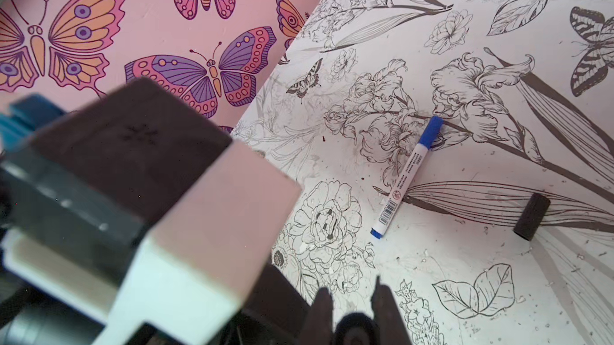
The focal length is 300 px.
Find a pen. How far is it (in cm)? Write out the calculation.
Position in the image: (434, 125)
Edges: (374, 236), (438, 116)
Span in the image = sqrt((438 - 374)^2 + (236 - 116)^2) = 136 px
True span ≈ 13.7 cm
Distance = focal length * true span / span in the image = 300 * 13.7 / 136 = 30.2 cm
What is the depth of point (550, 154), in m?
0.255
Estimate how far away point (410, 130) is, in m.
0.355
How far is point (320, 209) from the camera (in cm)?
38.3
